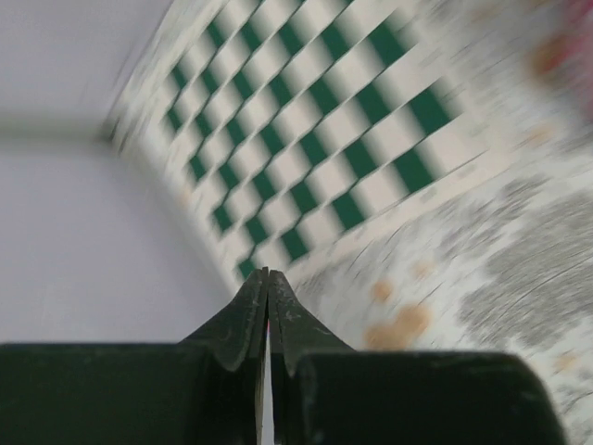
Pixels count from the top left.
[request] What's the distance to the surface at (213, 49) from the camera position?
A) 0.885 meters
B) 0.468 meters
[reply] B) 0.468 meters
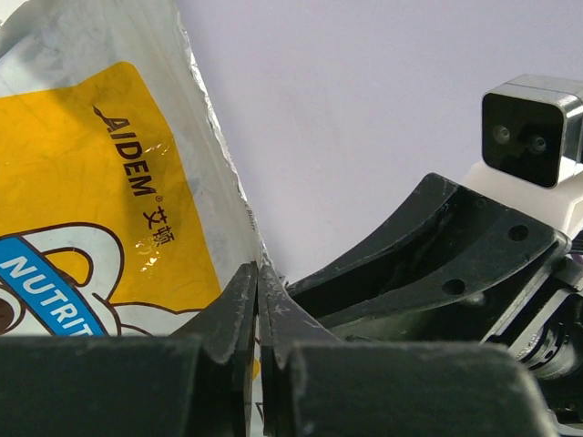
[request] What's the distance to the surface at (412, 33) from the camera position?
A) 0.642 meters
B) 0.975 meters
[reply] A) 0.642 meters
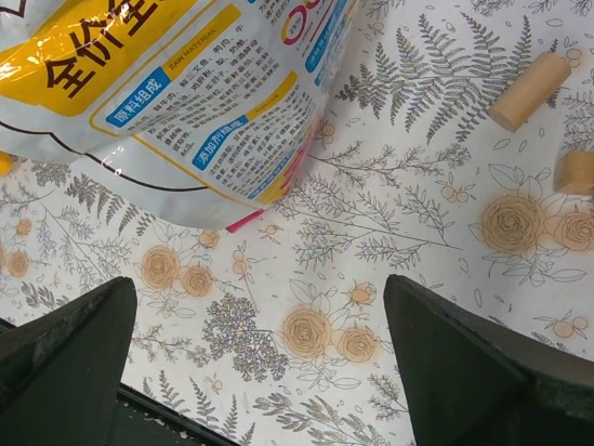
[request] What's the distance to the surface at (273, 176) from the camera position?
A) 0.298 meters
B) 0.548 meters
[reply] A) 0.298 meters
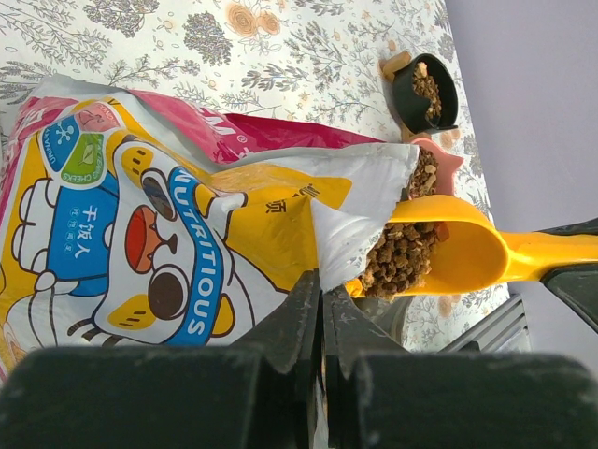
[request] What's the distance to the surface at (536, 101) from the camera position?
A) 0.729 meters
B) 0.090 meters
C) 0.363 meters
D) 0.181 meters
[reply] A) 0.729 meters
